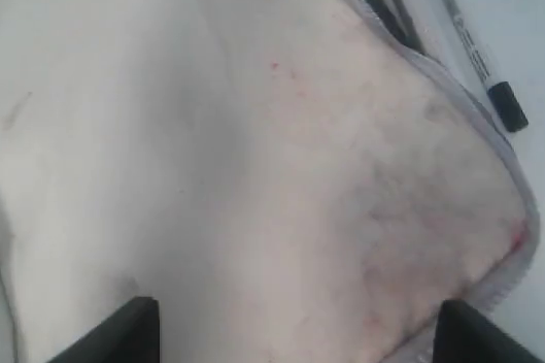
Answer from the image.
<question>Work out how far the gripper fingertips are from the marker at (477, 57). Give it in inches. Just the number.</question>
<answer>10.8</answer>
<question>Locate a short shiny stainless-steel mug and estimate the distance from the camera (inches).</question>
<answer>short shiny stainless-steel mug not found</answer>
